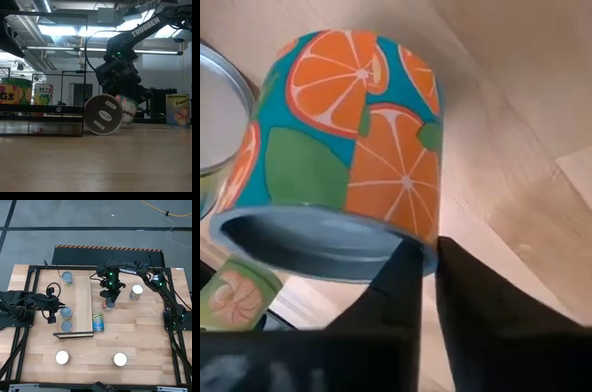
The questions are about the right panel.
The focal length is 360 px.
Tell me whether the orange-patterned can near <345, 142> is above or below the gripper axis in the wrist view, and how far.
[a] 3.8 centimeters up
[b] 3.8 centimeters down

[a] 3.8 centimeters up

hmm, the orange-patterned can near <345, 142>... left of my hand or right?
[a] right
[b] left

[b] left

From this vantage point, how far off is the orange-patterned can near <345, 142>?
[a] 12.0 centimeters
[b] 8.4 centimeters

[b] 8.4 centimeters

